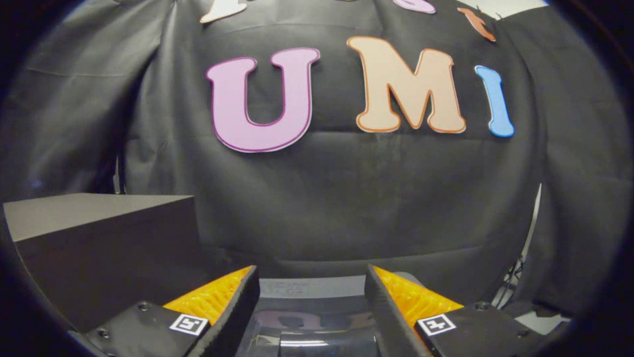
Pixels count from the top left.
The small white square tag at pixel x=188, y=323 appears at a camera distance of 56 millimeters.
The distance from the camera to the matching tag at pixel x=437, y=323 comes out to 58 millimeters.
The camera sees the surface at x=418, y=48 at a depth of 453 millimeters.
In terms of distance to the camera, between the surface at x=177, y=249 and the surface at x=314, y=230 the larger belongs to the surface at x=314, y=230.
As far as I can tell, the surface at x=152, y=130 is 480 millimeters from the camera.
From where the picture was taken, the surface at x=325, y=83 is about 459 millimeters away.
